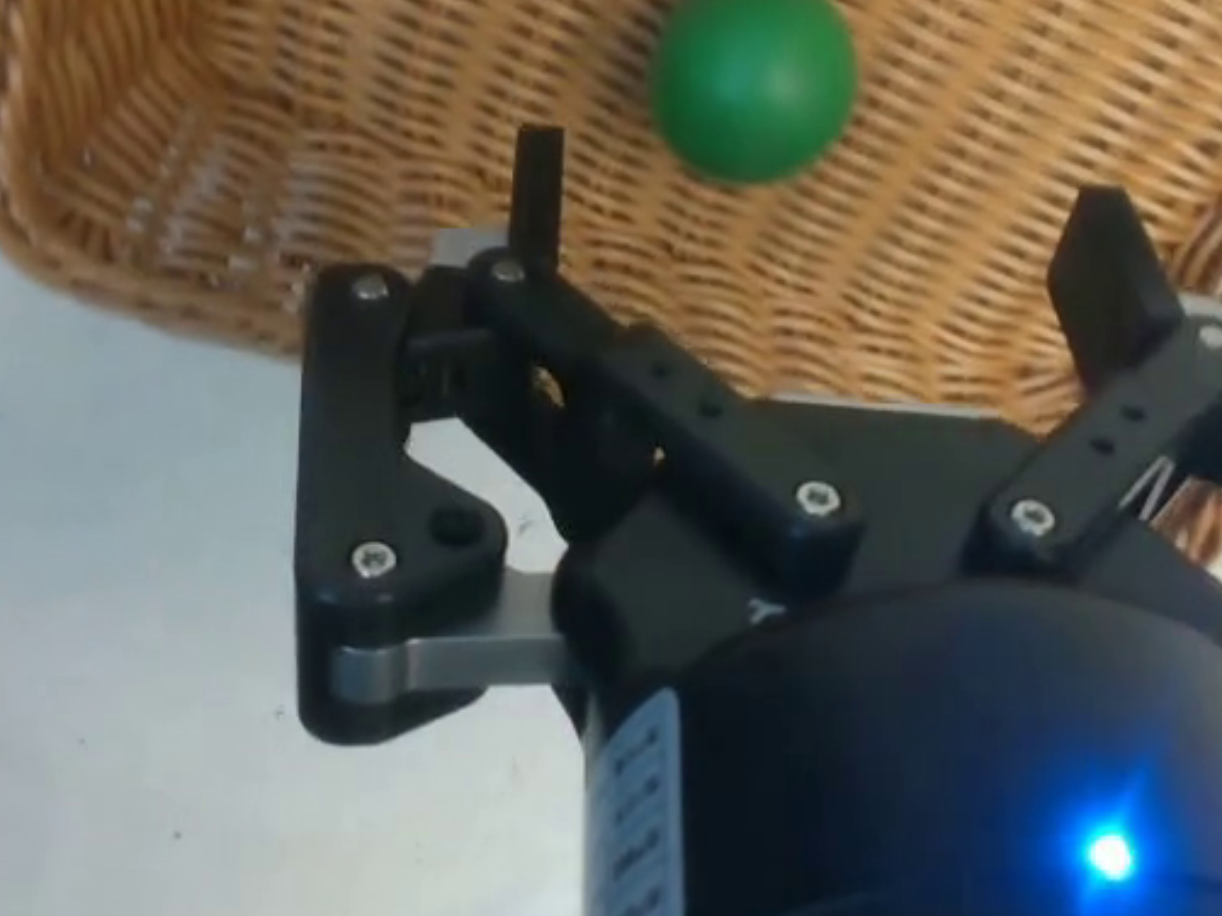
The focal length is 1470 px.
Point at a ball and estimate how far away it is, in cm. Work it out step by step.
Location: (754, 76)
Edge pixels: (649, 75), (856, 75)
Apparent span = 856 - 649 = 207 px
Physical span ≈ 4.3 cm
Distance from the camera = focal length * physical span / apparent span = 1470 * 4.3 / 207 = 30.5 cm
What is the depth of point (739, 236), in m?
0.362
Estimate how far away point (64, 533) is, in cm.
44.2
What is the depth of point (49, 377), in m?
0.402
